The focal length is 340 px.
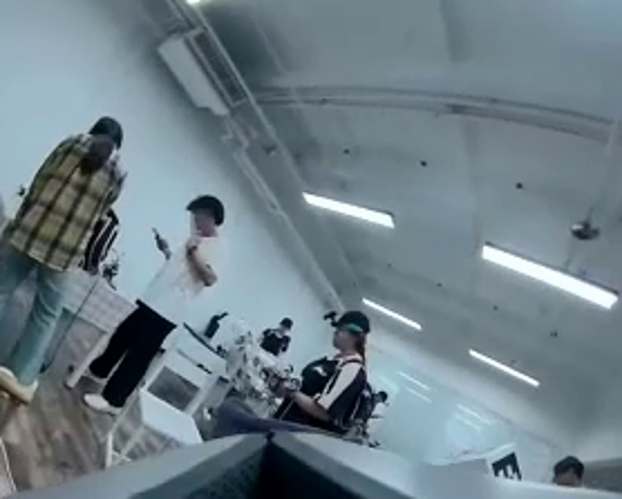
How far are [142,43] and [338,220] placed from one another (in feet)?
11.788

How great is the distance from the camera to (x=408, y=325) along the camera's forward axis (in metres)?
5.665

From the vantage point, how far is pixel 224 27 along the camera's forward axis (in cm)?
309.6

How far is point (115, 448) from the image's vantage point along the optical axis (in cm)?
150.4

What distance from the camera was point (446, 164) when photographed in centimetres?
330.4

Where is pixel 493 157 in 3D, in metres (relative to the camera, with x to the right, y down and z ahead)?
(1.650, -0.838, 2.908)

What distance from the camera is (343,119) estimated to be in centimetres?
360.6

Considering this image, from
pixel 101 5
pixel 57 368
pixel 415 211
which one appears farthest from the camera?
pixel 415 211

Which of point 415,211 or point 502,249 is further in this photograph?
point 415,211

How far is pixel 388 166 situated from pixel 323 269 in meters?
2.400

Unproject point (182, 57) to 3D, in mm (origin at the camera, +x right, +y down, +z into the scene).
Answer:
(-1202, -1909, 2951)

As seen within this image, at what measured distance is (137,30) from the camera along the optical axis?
113.10 inches

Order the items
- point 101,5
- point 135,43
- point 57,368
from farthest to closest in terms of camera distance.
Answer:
1. point 135,43
2. point 101,5
3. point 57,368

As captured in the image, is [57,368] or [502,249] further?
[502,249]

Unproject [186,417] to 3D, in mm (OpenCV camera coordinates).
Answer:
(-676, 933, 1658)

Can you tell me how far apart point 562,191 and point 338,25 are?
2339 millimetres

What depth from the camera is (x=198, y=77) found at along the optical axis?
313.3cm

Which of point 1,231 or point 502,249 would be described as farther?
point 502,249

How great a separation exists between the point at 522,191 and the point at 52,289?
3705 mm

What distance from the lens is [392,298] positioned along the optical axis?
5762 millimetres

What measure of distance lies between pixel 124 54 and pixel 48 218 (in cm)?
249.2

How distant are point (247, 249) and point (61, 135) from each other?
9.251 ft

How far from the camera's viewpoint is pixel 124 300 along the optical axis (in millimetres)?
1956
